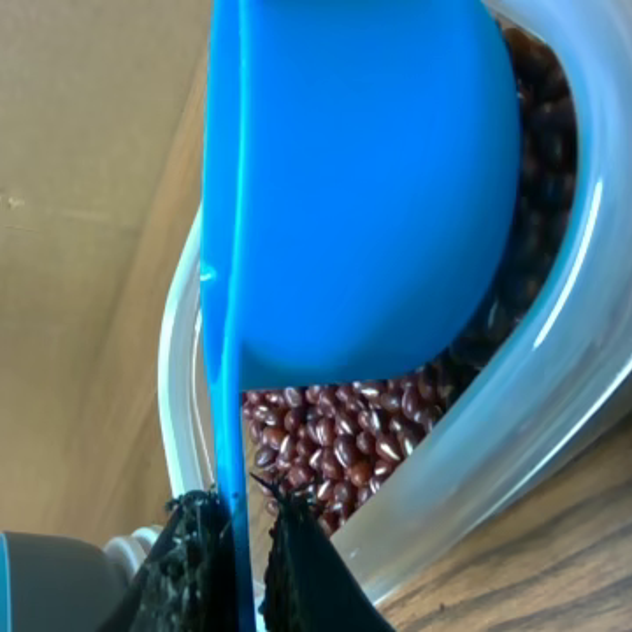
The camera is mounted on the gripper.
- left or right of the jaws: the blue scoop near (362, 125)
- From what I can see, right.
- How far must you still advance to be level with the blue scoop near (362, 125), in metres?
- I'd say 0.011 metres.
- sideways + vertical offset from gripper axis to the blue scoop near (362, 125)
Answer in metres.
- Move 0.015 metres right and 0.062 metres up.
